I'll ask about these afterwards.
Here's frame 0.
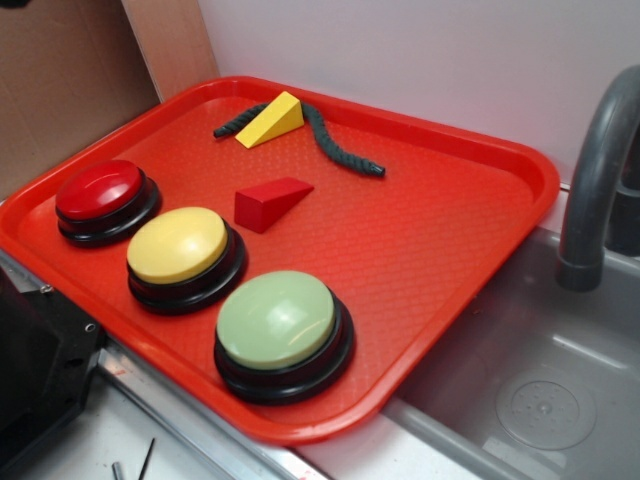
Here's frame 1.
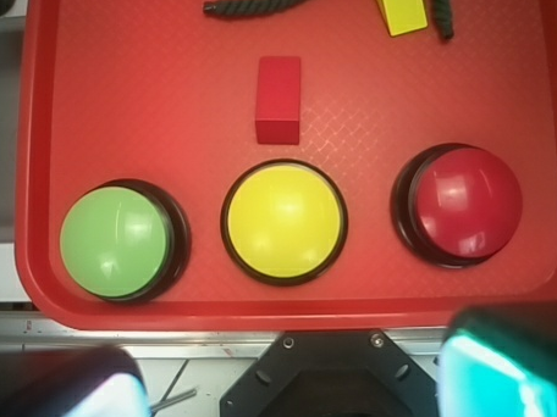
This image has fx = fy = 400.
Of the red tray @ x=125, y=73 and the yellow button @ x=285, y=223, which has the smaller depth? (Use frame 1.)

The yellow button

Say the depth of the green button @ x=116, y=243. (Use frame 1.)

Around 25.6 centimeters

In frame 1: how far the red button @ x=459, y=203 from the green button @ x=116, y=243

Around 21.9 centimeters

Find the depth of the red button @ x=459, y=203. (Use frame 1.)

Around 25.0 centimeters

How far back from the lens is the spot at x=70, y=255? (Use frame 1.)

Around 25.9 centimeters

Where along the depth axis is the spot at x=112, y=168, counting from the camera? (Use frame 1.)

Around 29.4 centimeters

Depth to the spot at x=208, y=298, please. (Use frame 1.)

Around 28.2 centimeters

